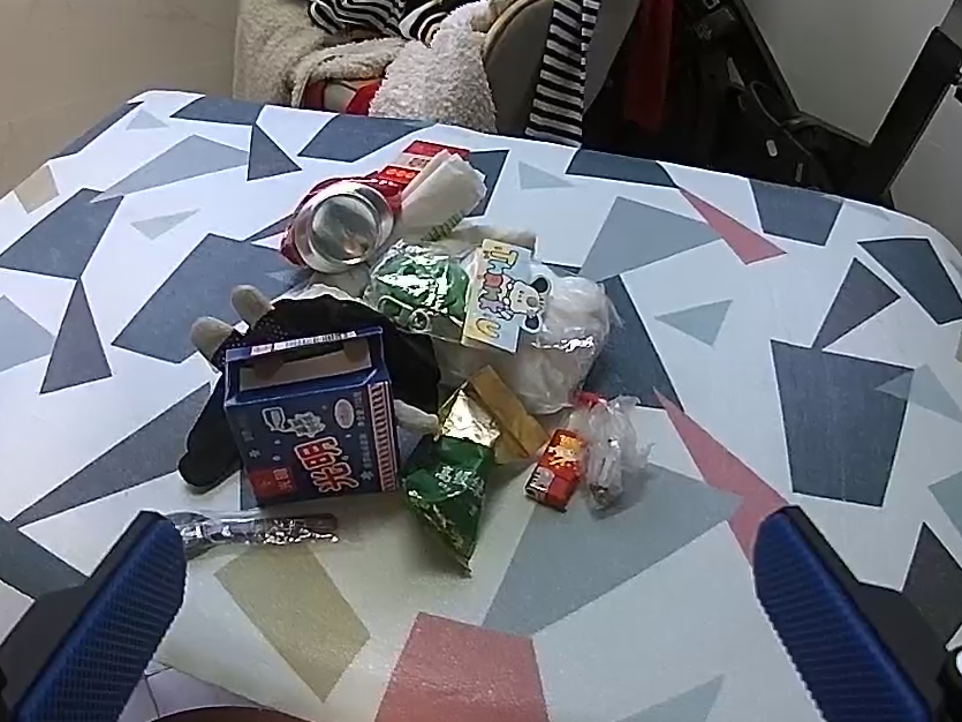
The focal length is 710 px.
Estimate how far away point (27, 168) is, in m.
1.12
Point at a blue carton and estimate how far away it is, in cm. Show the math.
Pixel: (313, 422)
Edge pixels: (231, 426), (391, 408)
Apparent span = √((391 − 231)² + (426 − 408)²) = 161 px
Actual span ≈ 7.7 cm
Depth = focal length × actual span ÷ apparent span = 710 × 7.7 ÷ 161 = 34.0 cm
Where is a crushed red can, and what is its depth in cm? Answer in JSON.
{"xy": [340, 223], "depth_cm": 45.5}
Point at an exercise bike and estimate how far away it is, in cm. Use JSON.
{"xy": [917, 112], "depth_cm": 87.7}
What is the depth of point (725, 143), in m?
1.19
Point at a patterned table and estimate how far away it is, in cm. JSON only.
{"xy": [853, 412], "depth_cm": 42.5}
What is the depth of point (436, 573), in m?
0.34
